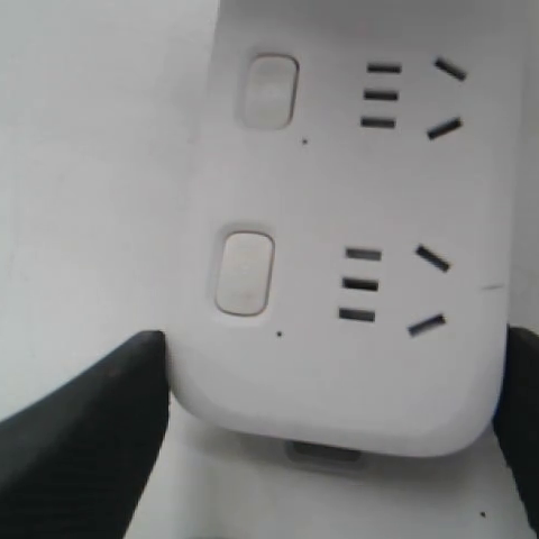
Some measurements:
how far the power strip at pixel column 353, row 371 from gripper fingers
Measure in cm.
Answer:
1.5 centimetres
